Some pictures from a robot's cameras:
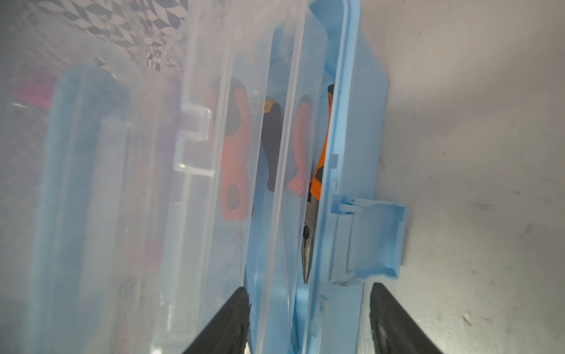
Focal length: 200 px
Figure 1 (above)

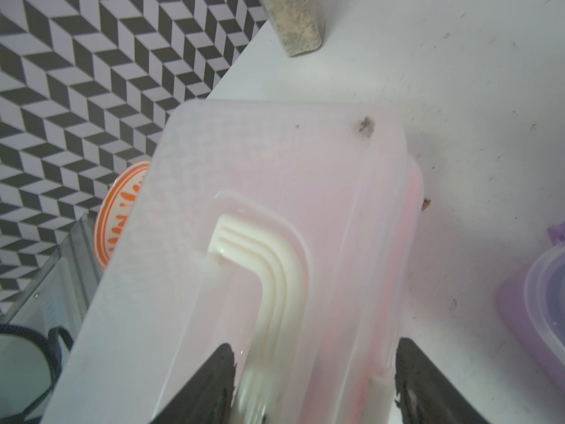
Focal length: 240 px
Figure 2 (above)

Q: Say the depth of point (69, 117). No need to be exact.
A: 38 cm
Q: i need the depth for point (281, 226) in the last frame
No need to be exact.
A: 11 cm
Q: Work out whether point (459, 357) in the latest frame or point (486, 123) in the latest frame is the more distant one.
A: Point (486, 123) in the latest frame
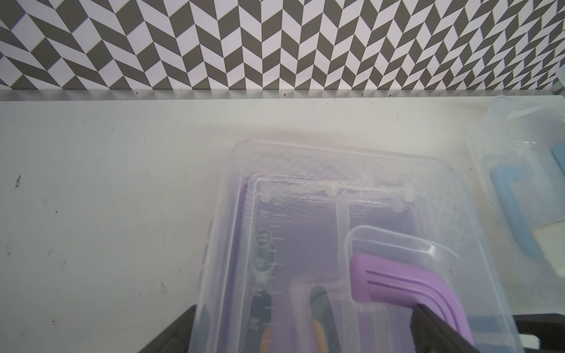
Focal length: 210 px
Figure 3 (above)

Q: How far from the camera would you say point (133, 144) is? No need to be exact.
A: 26 cm
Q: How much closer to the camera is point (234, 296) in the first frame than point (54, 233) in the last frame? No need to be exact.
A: 11 cm
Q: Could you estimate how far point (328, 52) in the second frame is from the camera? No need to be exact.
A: 38 cm
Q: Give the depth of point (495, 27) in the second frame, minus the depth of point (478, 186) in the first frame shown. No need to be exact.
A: 14 cm
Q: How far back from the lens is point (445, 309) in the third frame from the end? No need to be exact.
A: 12 cm
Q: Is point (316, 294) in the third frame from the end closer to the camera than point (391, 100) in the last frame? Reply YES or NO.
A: YES
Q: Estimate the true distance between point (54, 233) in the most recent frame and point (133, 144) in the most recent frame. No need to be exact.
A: 11 cm
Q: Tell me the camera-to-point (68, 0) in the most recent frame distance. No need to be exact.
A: 23 cm
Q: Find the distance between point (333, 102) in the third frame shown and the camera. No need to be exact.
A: 35 cm
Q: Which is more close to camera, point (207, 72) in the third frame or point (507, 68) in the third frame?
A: Point (207, 72) in the third frame
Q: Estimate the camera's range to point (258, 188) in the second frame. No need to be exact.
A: 12 cm
